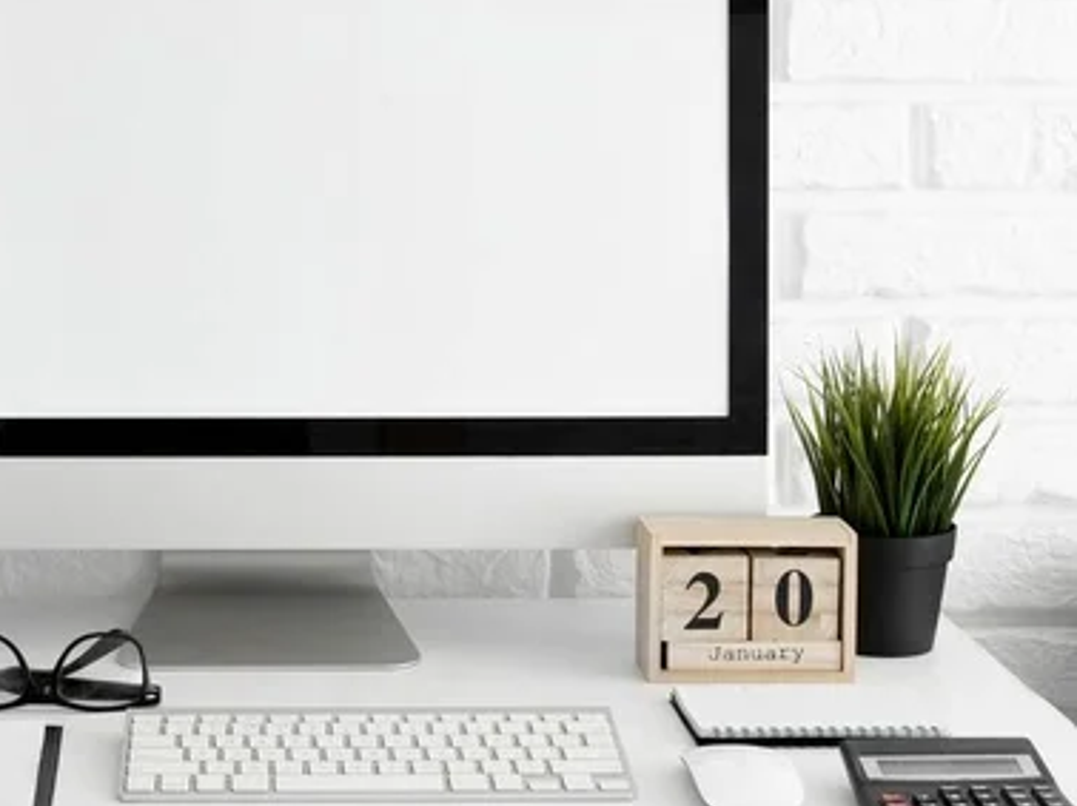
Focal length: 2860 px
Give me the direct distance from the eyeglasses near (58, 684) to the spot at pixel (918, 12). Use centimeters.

77 centimeters

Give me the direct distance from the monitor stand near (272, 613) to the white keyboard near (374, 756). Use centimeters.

26 centimeters

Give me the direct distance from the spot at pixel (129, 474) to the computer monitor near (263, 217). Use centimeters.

18 centimeters

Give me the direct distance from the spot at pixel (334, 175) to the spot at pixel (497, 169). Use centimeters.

10 centimeters

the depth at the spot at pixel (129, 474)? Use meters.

1.74 meters

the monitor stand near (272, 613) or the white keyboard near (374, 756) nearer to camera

the white keyboard

